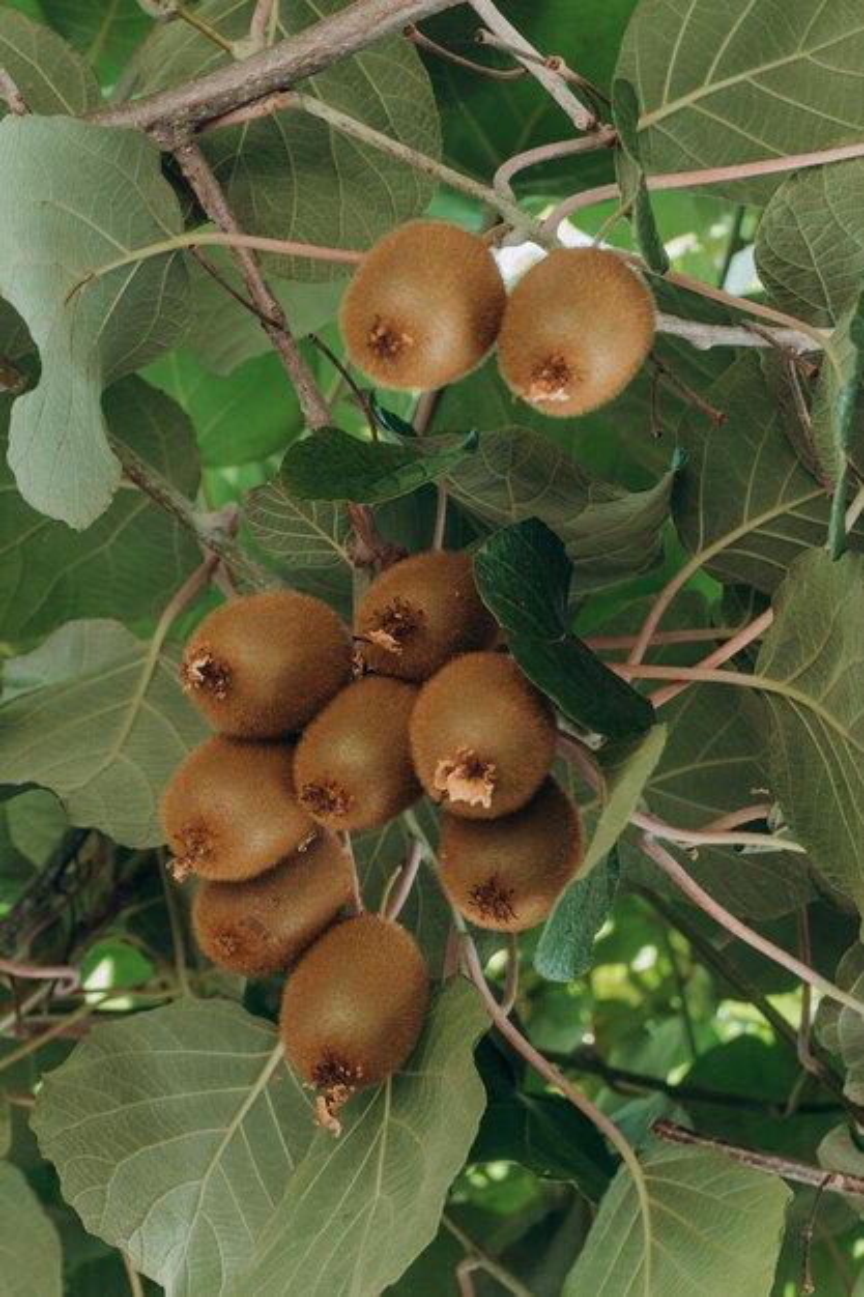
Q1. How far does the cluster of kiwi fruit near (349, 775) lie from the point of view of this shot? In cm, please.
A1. 82.2cm

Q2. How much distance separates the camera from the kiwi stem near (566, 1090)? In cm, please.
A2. 92.7cm

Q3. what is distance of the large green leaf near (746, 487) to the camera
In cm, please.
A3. 93.4cm

